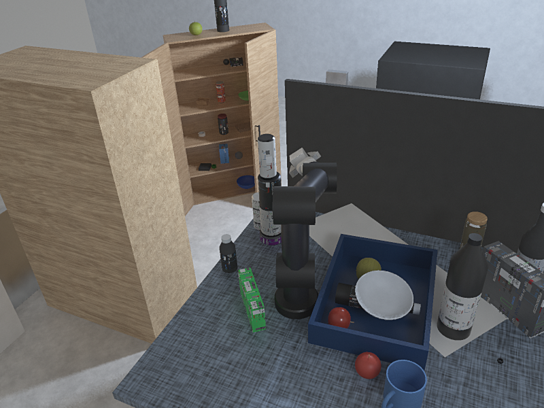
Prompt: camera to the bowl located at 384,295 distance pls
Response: It's 133 centimetres away.

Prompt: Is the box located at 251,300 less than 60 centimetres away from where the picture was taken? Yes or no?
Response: No

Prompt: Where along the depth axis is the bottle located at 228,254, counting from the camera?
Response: It's roughly 149 centimetres from the lens.

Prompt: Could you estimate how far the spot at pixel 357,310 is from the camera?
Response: 137 centimetres from the camera.

